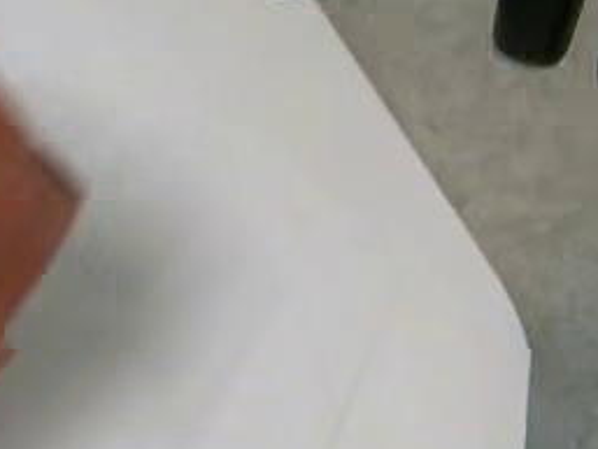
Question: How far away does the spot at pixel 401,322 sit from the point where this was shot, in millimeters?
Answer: Close to 451 millimeters.

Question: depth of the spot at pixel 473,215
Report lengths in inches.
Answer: About 24.7 inches.

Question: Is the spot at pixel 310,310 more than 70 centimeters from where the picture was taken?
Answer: No.

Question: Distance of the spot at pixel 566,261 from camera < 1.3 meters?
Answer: Yes.

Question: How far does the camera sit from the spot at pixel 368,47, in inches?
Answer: About 23.8 inches from the camera.

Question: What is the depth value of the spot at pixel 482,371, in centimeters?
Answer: Its depth is about 51.4 centimeters.

